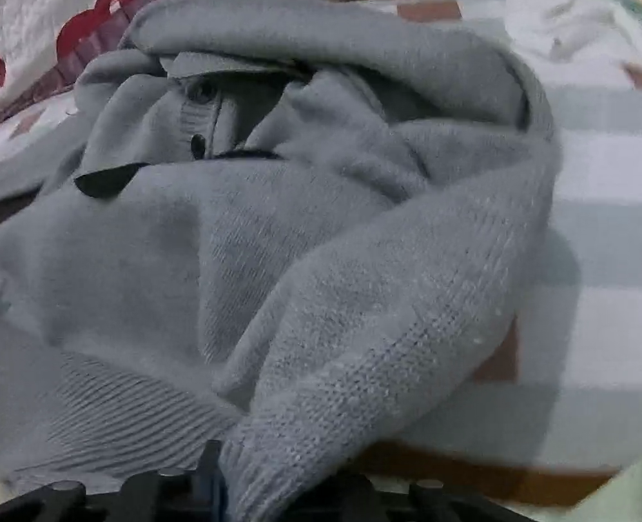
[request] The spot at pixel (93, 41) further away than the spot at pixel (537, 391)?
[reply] Yes.
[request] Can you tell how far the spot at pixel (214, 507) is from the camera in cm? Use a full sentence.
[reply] Seen from the camera, the spot at pixel (214, 507) lies at a depth of 8.5 cm.
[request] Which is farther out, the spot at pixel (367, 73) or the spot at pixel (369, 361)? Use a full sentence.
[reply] From the camera's viewpoint, the farther of the spot at pixel (367, 73) and the spot at pixel (369, 361) is the spot at pixel (367, 73).
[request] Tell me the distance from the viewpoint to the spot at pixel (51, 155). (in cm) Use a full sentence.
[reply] The distance from the camera to the spot at pixel (51, 155) is 49.9 cm.
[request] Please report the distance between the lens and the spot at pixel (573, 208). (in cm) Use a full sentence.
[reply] The z-distance from the camera to the spot at pixel (573, 208) is 26.6 cm.
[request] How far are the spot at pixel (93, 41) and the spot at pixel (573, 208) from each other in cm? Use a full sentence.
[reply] Measured point to point, the spot at pixel (93, 41) and the spot at pixel (573, 208) are 68.4 cm apart.
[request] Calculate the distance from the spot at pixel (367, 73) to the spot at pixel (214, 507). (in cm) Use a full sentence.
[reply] The spot at pixel (367, 73) and the spot at pixel (214, 507) sit about 26.8 cm from each other.
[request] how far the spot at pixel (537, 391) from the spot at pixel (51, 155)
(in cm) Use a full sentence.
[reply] The Euclidean distance from the spot at pixel (537, 391) to the spot at pixel (51, 155) measures 54.1 cm.
